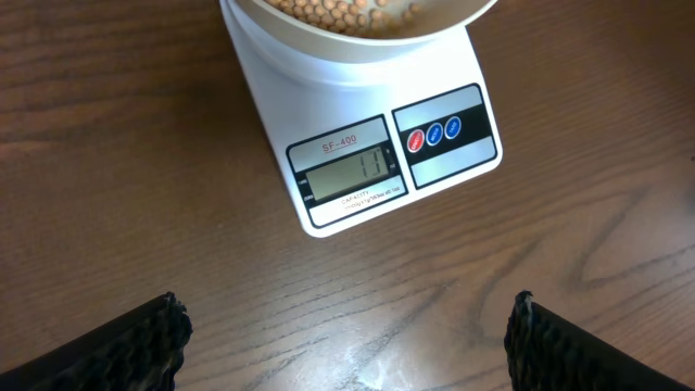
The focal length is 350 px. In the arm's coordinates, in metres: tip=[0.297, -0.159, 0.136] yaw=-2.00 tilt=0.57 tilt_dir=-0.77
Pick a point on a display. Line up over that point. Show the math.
Display: at (361, 168)
Going straight down, the gripper lands at: (304, 262)
Error right in the image ≈ 0.034 m
Error up in the image ≈ 0.061 m
Image right, in the arm's axes = (cos(yaw), sin(yaw)) = (cos(-2.00), sin(-2.00)) = (-0.416, -0.909)
Image up, in the arm's axes = (-sin(yaw), cos(yaw)) = (0.909, -0.416)
Move = error right * image right + error up * image up = 0.034 * (-0.416, -0.909) + 0.061 * (0.909, -0.416) = (0.041, -0.056) m
New position = tip + move = (0.297, -0.159) + (0.041, -0.056) = (0.338, -0.215) m
Distance to move = sqrt(0.041^2 + (-0.056)^2) = 0.069 m
Lined up before the move (within 0.02 m)? 0.069 >= 0.02, so no
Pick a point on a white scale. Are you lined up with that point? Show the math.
White scale: at (382, 128)
Going straight down, the gripper lands at: (304, 262)
Error right in the image ≈ 0.047 m
Error up in the image ≈ 0.087 m
Image right, in the arm's axes = (cos(yaw), sin(yaw)) = (cos(-2.00), sin(-2.00)) = (-0.416, -0.909)
Image up, in the arm's axes = (-sin(yaw), cos(yaw)) = (0.909, -0.416)
Move = error right * image right + error up * image up = 0.047 * (-0.416, -0.909) + 0.087 * (0.909, -0.416) = (0.060, -0.079) m
New position = tip + move = (0.297, -0.159) + (0.060, -0.079) = (0.357, -0.238) m
Distance to move = sqrt(0.060^2 + (-0.079)^2) = 0.099 m
Lined up (within 0.02 m)? 0.099 >= 0.02, so no
